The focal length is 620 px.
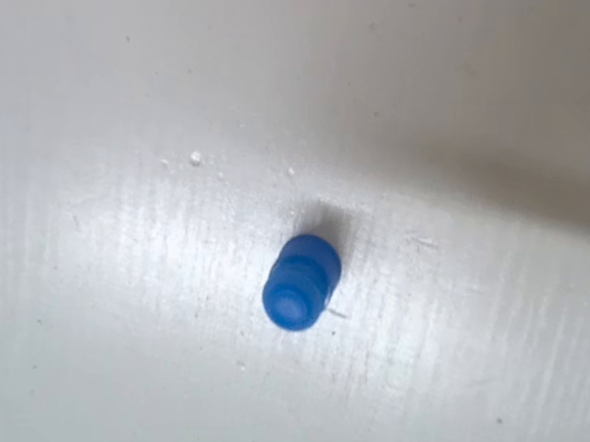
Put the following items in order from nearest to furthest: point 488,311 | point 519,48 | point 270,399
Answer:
1. point 519,48
2. point 488,311
3. point 270,399

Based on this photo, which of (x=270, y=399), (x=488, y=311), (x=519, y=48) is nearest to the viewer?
(x=519, y=48)

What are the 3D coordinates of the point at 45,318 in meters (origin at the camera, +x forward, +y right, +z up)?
(0.180, -0.072, -0.025)

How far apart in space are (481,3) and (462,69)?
13mm

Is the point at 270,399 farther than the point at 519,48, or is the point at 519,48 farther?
the point at 270,399

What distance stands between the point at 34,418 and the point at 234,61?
12.3 centimetres

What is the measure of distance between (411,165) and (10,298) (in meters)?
0.121

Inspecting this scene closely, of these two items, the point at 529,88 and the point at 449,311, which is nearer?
the point at 529,88

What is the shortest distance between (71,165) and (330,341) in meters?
0.080

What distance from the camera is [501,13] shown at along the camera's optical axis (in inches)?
4.98

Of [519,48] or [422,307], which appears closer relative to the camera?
[519,48]

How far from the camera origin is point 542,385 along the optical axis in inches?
5.99

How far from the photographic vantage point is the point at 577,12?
0.405 feet

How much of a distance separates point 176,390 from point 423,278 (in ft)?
0.249

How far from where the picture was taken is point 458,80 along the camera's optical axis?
0.436 feet

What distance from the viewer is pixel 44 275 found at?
176mm

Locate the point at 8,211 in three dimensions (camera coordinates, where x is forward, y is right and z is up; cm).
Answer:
(17.1, -8.0, 0.3)

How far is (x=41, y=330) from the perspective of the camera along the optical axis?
182mm

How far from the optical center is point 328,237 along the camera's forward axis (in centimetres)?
15.2

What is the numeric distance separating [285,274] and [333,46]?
0.049 metres

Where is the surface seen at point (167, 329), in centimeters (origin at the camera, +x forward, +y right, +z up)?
(17.2, -3.5, -2.7)

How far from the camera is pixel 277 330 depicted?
16.4cm

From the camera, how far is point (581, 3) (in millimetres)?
123
